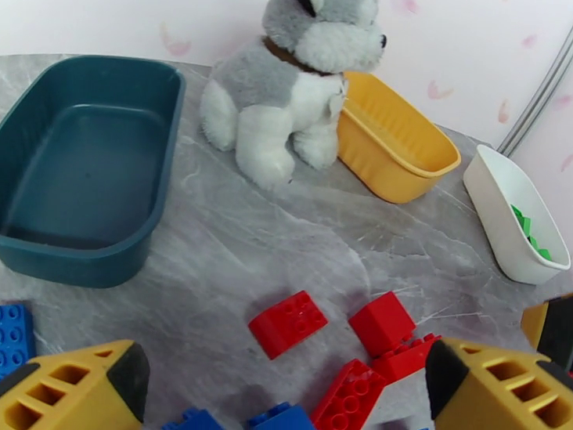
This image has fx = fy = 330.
Is the horizontal gap from the teal tray located at column 79, row 153 to the right edge bigger than half the image width? Answer: yes
Which vertical edge of the picture, right or left, is furthest from the teal tray located at column 79, row 153? Answer: right
